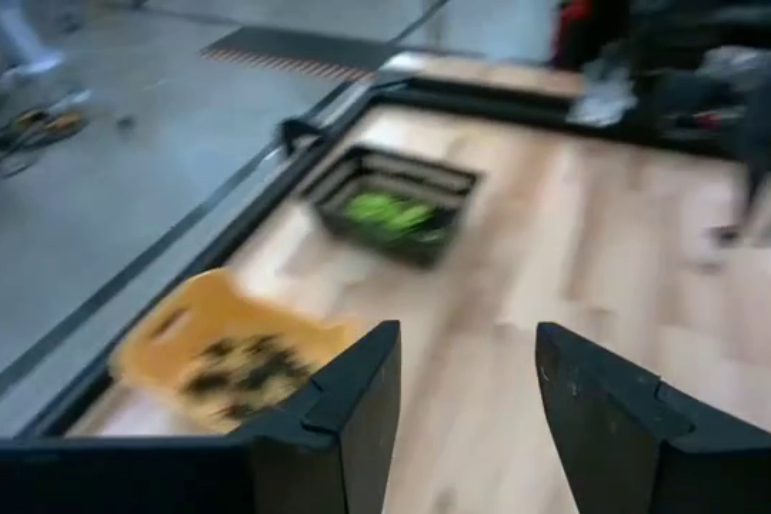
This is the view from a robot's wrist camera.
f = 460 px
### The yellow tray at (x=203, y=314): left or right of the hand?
left

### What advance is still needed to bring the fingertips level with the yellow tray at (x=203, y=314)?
roughly 23.8 centimeters

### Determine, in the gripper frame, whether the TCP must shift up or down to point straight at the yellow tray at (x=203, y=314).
down

